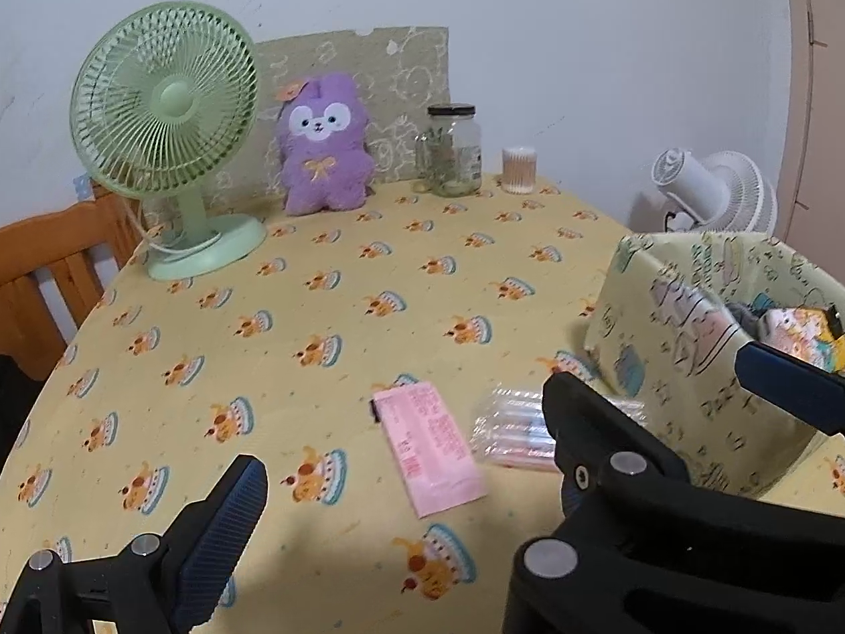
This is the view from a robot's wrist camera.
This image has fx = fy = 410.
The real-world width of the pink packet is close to 4 centimeters.
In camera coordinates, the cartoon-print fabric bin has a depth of 19 centimeters.
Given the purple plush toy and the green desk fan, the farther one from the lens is the purple plush toy.
